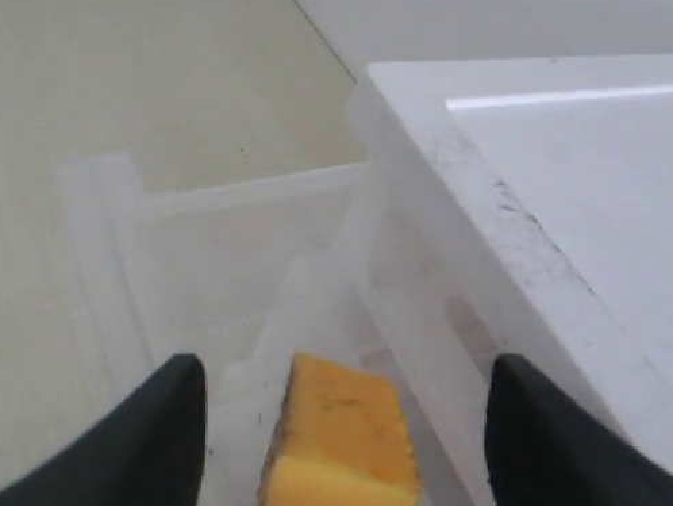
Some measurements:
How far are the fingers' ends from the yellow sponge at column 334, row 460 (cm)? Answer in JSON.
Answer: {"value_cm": 1.1}
